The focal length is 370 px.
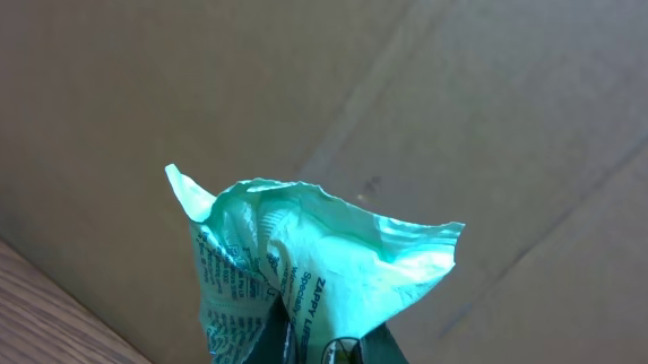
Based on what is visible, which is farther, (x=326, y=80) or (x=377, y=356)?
(x=326, y=80)

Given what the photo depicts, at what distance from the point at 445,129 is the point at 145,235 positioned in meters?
0.242

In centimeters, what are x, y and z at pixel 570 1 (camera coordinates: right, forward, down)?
(12.9, 18.9, -9.4)

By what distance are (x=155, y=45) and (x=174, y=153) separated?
0.077 metres

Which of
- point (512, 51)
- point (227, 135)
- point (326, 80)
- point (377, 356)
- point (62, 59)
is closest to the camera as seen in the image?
point (377, 356)

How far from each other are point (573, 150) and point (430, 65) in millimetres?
95

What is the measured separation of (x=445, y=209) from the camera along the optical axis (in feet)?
0.769

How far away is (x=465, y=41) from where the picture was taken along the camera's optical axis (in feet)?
0.684

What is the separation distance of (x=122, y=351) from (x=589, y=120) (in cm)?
36.4

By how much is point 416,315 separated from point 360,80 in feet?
0.538

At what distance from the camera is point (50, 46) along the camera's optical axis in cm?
28.1

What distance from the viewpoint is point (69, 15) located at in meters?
0.271

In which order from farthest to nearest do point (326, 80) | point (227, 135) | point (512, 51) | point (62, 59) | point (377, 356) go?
1. point (62, 59)
2. point (227, 135)
3. point (326, 80)
4. point (512, 51)
5. point (377, 356)

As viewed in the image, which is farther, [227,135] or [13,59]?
[13,59]

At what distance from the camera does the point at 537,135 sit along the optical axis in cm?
21.0

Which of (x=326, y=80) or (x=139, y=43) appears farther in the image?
(x=139, y=43)

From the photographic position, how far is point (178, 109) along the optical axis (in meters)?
0.264

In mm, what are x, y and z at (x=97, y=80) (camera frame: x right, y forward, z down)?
(-172, 276, -77)

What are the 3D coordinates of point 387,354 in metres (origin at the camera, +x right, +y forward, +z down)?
(0.011, 0.063, 0.030)

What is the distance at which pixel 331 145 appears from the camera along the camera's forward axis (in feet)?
0.797

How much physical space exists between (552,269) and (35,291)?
0.381m

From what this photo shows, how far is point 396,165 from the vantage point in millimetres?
236

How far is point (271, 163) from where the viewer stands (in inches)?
10.05
